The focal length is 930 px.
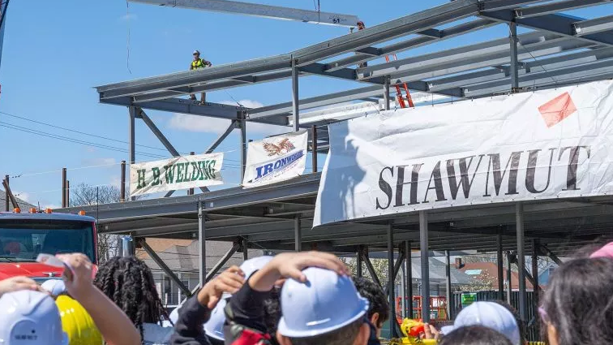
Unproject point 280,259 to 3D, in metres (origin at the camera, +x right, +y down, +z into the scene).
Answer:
(-0.08, 0.27, 2.90)

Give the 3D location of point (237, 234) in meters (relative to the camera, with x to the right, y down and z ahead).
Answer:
(-1.91, 1.71, 26.02)

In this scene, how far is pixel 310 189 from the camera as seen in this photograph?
54.4 ft

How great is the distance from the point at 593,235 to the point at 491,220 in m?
5.50

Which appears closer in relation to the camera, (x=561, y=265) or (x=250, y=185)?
(x=561, y=265)

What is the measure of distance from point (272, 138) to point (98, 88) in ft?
20.5

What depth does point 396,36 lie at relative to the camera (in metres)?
16.8

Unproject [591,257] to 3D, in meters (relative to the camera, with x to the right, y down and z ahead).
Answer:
(0.79, 0.23, 2.58)

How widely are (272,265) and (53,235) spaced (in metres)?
12.4

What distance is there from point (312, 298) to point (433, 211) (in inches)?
589

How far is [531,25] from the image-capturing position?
1569 centimetres

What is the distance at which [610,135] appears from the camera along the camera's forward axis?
12.4 m

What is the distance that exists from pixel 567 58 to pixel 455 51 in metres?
2.45

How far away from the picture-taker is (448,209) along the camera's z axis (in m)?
16.6

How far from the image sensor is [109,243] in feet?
161

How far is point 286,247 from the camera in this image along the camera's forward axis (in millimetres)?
29568

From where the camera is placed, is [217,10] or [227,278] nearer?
[227,278]

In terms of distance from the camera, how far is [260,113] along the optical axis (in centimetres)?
2348

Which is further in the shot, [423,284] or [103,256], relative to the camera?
[103,256]

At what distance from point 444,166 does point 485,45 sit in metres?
4.55

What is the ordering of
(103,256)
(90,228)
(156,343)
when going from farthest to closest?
(103,256), (90,228), (156,343)

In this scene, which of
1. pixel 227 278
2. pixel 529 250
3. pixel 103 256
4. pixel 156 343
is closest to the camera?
pixel 227 278

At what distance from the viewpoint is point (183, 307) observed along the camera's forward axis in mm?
3460
